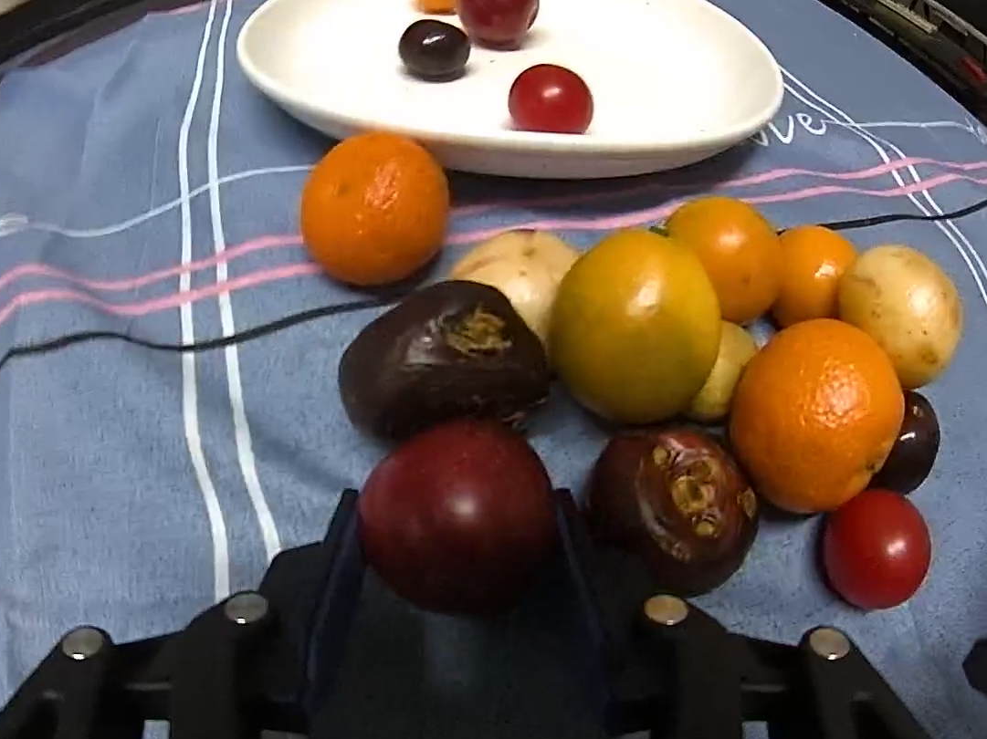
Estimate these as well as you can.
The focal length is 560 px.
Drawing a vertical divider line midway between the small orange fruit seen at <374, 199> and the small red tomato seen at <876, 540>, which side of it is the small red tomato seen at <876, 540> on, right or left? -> right
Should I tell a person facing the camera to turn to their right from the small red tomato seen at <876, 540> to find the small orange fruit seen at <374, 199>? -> yes
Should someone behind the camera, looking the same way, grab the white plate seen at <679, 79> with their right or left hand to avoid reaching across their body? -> right
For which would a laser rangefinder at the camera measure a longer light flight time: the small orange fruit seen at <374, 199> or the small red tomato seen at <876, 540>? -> the small orange fruit
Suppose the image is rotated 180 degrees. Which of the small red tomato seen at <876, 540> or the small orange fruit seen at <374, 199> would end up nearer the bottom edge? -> the small orange fruit
